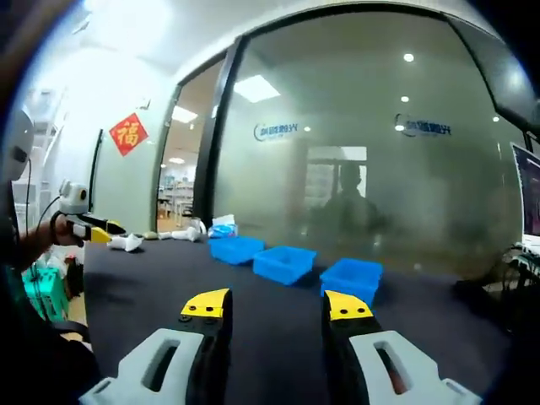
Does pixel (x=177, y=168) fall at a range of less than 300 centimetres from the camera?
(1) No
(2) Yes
2
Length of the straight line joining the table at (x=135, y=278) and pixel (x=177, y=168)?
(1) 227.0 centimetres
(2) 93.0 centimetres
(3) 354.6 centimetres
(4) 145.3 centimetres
4
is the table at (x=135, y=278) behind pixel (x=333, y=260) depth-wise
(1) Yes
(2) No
2
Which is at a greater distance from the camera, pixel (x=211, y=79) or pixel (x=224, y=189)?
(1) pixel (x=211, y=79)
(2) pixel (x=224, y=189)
1
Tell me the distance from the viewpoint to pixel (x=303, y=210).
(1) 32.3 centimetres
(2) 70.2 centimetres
2
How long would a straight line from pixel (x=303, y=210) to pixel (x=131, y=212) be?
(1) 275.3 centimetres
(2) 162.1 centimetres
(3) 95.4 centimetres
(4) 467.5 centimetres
2
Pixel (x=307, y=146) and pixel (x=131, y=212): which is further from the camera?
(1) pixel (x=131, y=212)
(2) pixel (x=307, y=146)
1
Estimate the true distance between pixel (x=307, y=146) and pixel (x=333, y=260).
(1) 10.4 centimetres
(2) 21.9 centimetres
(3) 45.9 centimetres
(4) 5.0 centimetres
3
